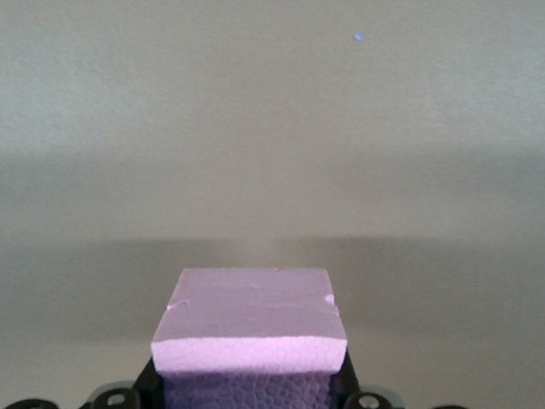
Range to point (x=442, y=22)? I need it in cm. The distance from the camera to point (x=442, y=22) is 27.3 cm.
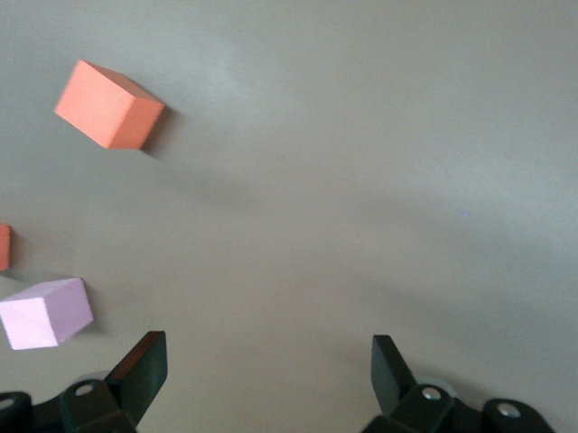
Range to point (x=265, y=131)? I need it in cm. The distance from the camera to point (x=265, y=131) is 37.9 cm.
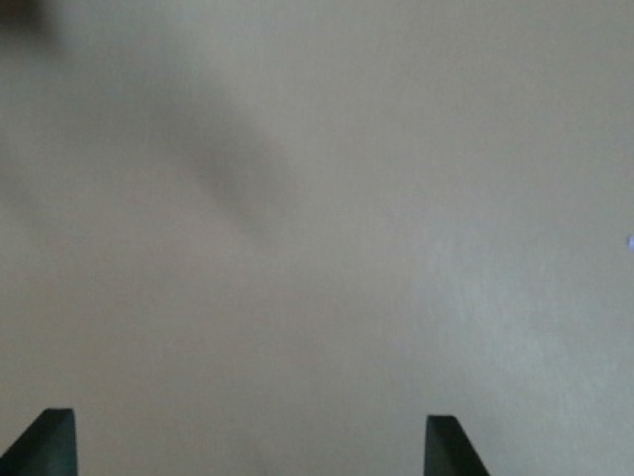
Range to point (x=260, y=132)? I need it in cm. The distance from the camera to point (x=260, y=132) is 26.5 cm.
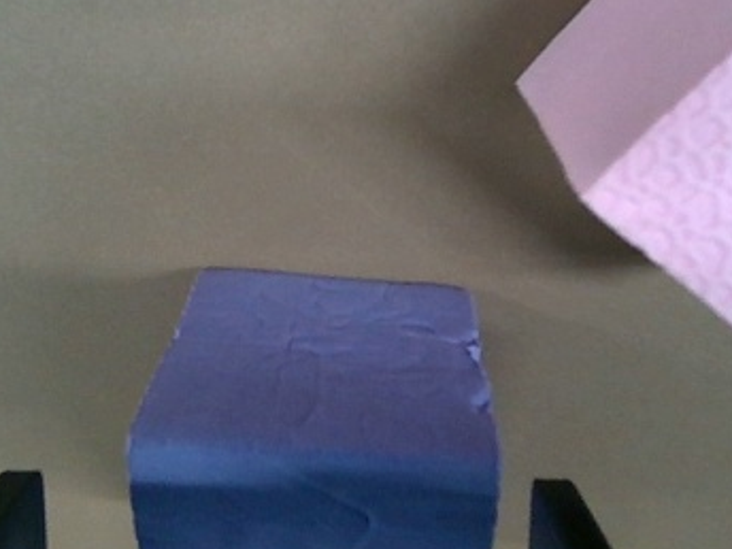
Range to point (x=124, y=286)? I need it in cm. The distance from the camera to point (x=124, y=286) is 18.5 cm.
